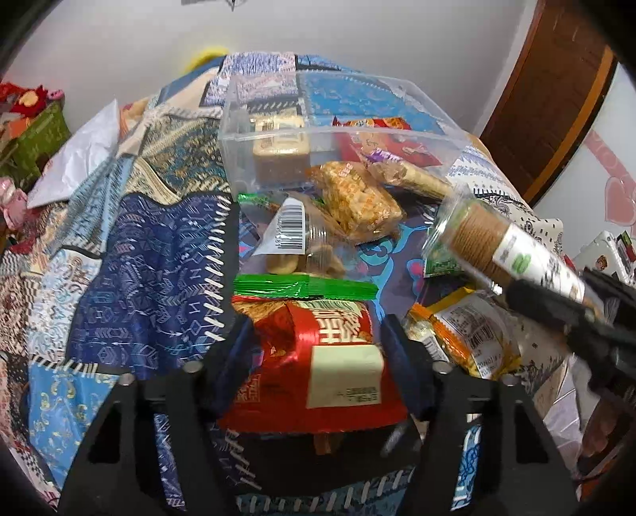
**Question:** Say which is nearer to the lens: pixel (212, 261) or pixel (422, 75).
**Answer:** Pixel (212, 261)

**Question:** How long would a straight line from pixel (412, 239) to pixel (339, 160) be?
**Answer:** 9.7 centimetres

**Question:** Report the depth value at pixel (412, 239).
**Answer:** 20.2 centimetres

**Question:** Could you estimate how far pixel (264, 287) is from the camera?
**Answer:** 12.6 centimetres

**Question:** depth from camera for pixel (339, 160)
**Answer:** 21.1 centimetres

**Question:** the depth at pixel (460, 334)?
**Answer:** 13.6 centimetres

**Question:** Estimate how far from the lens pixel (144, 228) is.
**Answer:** 18.2 centimetres

